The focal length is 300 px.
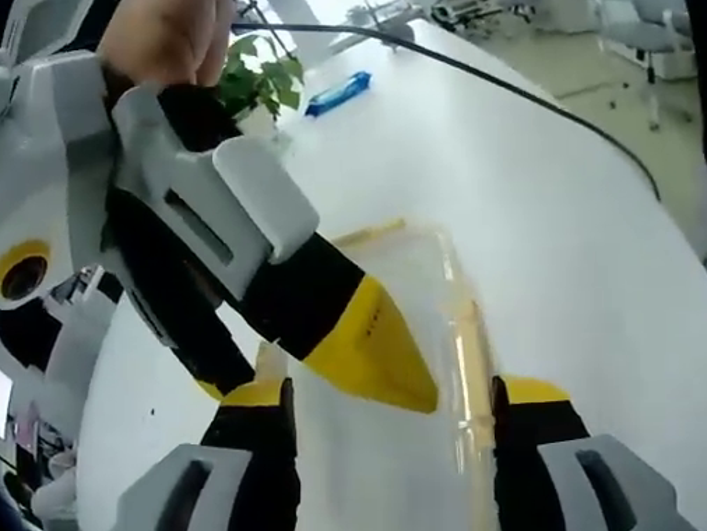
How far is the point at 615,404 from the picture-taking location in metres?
0.098

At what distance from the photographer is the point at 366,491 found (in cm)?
14.5

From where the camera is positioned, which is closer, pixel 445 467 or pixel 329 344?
pixel 329 344

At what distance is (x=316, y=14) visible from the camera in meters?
2.952

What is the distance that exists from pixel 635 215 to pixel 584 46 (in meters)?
3.209

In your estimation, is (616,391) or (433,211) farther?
(433,211)

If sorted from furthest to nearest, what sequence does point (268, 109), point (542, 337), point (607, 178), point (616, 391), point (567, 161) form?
1. point (268, 109)
2. point (567, 161)
3. point (607, 178)
4. point (542, 337)
5. point (616, 391)

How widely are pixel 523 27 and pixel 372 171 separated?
3927 mm

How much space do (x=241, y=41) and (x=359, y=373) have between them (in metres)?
0.735

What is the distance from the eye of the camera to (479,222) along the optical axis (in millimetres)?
222

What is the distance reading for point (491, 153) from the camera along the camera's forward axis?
0.262 meters

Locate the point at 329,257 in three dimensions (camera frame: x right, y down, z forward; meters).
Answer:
(-0.006, -0.002, 0.076)

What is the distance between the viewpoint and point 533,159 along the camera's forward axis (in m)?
0.227

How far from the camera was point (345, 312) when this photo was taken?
74mm

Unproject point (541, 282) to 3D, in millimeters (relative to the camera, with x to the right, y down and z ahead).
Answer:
(122, 13, 165)

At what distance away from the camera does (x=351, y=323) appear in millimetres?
73

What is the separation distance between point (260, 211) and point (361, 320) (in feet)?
0.117

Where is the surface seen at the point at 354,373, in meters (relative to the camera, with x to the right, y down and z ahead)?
(0.000, 0.028, 0.075)

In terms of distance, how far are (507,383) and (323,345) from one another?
6.4 cm

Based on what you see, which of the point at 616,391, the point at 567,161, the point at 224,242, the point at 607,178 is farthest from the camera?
the point at 567,161

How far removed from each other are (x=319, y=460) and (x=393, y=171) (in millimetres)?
299

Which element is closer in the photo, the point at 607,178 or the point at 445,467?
the point at 445,467

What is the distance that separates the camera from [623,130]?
974 mm
